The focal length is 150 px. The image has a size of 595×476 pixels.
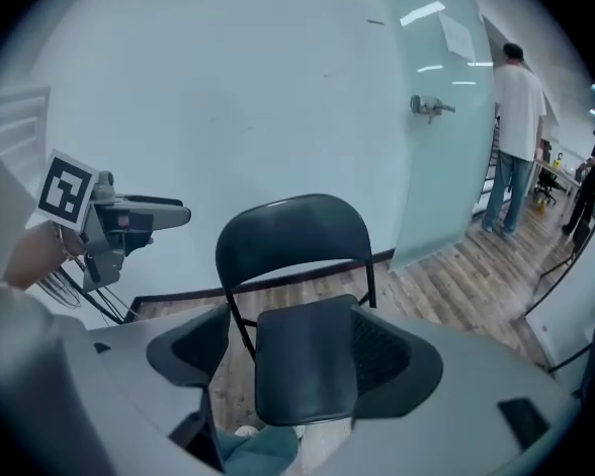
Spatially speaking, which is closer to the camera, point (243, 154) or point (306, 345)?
point (306, 345)

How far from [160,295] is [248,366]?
3.350ft

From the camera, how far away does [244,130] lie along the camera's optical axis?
510 millimetres

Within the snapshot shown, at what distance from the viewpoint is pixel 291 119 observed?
513 mm

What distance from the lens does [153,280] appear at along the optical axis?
35.89 inches

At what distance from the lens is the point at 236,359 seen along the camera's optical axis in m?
0.75

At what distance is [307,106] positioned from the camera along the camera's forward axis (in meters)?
0.49

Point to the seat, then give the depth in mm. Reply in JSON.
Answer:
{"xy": [305, 368], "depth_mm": 389}

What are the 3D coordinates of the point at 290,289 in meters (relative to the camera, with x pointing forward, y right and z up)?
(1.107, -0.047, -0.382)

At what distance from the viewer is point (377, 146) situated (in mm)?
617

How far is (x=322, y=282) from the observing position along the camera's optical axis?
1.11m

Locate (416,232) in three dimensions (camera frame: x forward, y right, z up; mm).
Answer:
(904, 814, 35)

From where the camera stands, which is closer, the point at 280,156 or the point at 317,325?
the point at 317,325

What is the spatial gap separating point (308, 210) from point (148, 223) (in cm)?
33.0

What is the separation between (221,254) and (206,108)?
0.57 meters

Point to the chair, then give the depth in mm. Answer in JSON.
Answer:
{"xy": [289, 232], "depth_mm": 395}

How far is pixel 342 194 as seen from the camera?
0.75 metres

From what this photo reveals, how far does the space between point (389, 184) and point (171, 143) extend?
108.2cm

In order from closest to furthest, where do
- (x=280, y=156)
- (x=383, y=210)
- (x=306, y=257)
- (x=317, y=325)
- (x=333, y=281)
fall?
(x=306, y=257), (x=317, y=325), (x=280, y=156), (x=383, y=210), (x=333, y=281)
